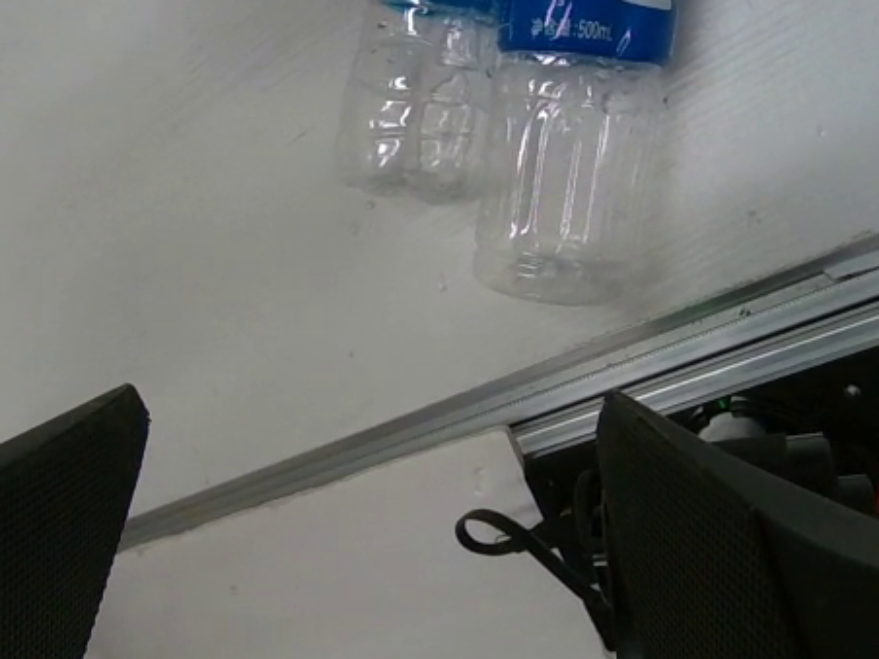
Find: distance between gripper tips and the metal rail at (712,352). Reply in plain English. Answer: The separation between the fingertips and the metal rail at (712,352) measures 23.5 cm.
